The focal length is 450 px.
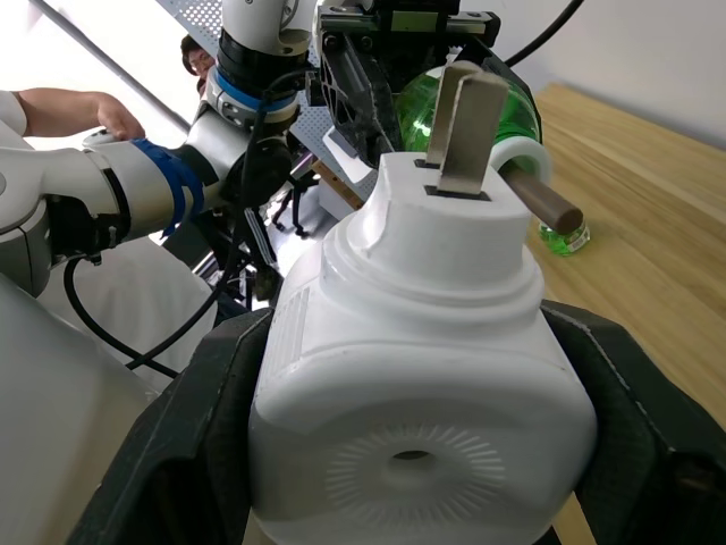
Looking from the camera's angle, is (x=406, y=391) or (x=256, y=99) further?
(x=256, y=99)

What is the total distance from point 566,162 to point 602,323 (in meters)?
0.538

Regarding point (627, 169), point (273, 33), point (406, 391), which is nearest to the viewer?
point (406, 391)

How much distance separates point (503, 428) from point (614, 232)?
45.5 cm

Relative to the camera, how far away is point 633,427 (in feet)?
0.202

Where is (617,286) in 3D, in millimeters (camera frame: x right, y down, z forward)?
(240, 14, 415)

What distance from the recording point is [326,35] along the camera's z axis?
0.177 meters

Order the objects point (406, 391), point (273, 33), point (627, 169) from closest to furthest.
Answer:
point (406, 391) < point (273, 33) < point (627, 169)

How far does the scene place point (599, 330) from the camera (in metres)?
0.076

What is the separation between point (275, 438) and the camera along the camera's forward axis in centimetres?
6.6

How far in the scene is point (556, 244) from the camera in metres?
0.466

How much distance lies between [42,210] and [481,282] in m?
0.288

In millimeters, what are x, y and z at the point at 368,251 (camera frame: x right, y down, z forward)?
(1, -3, 68)

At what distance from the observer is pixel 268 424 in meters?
0.065

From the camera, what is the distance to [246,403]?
0.241ft

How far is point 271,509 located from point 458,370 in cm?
4.2

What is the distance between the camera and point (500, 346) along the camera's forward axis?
2.56 inches

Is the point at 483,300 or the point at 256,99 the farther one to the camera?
the point at 256,99

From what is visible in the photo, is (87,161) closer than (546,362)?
No

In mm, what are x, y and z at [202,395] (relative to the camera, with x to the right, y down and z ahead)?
(-24, 18, 66)

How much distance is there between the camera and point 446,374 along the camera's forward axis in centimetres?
6.2

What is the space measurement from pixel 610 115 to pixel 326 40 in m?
0.500

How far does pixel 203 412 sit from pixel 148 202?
0.288 m
